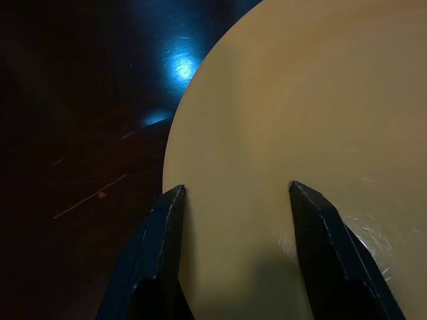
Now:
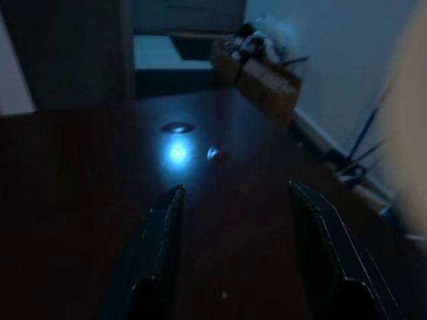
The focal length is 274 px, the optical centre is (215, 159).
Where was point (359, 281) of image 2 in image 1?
on the gripper
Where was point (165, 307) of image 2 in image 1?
on the gripper
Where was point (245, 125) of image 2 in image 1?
out of view
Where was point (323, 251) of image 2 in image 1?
on the gripper
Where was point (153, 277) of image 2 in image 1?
on the gripper
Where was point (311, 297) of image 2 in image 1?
on the gripper
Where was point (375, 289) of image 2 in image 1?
on the gripper
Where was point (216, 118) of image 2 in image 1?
out of view
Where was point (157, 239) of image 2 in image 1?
on the gripper
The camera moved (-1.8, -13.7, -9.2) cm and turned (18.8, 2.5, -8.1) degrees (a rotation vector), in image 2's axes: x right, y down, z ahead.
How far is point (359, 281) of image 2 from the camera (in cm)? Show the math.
In image 1: it moves with the camera, so can't triangulate
Depth: about 6.5 cm
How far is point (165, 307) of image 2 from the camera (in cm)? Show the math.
In image 1: it moves with the camera, so can't triangulate
Depth: about 6.9 cm
